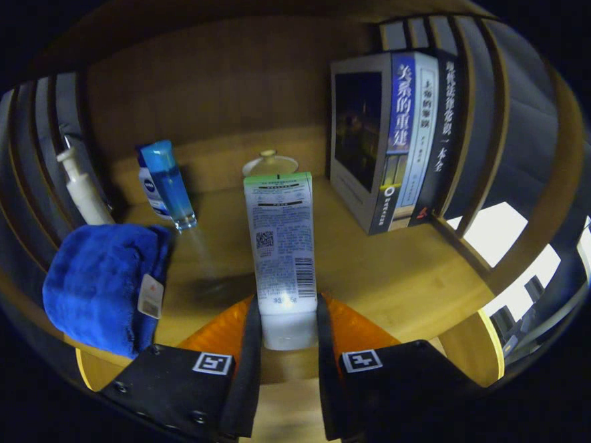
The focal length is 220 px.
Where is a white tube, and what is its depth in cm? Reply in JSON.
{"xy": [284, 249], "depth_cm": 12.1}
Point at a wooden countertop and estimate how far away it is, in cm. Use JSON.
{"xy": [390, 276], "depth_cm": 22.3}
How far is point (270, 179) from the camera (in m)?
0.122
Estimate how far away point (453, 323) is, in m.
0.151
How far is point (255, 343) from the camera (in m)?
0.084
